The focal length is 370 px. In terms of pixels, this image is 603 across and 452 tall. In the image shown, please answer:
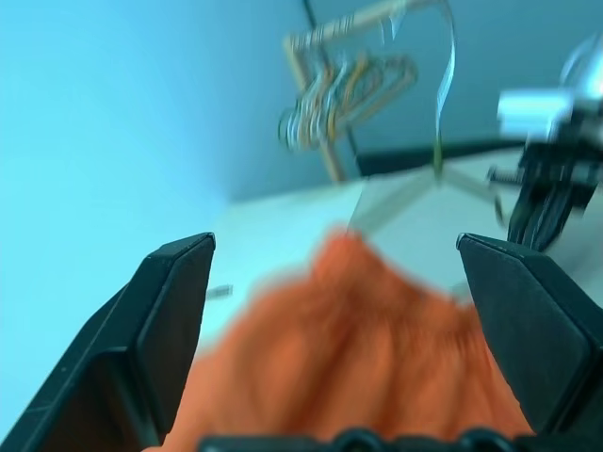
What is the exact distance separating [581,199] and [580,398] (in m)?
0.30

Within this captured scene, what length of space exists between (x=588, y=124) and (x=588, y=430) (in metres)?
0.30

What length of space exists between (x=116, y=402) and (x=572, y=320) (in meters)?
0.08

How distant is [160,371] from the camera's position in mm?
67

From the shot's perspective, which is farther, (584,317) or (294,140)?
(294,140)

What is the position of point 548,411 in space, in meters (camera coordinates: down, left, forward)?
(0.034, -0.047, 0.068)

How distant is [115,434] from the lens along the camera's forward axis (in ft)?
0.21

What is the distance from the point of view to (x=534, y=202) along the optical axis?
1.040ft

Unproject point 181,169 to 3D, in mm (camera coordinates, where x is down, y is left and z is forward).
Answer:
(-129, 261, 817)

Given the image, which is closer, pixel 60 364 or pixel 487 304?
pixel 60 364

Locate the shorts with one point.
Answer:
[359,330]

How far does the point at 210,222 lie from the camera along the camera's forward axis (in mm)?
876

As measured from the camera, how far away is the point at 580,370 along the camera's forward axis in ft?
0.20

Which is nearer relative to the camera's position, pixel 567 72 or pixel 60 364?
pixel 60 364

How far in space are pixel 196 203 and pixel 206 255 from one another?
77.9cm

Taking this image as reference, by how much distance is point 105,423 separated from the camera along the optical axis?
0.06m

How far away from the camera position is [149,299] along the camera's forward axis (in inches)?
2.63

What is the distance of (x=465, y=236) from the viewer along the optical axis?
0.343 ft
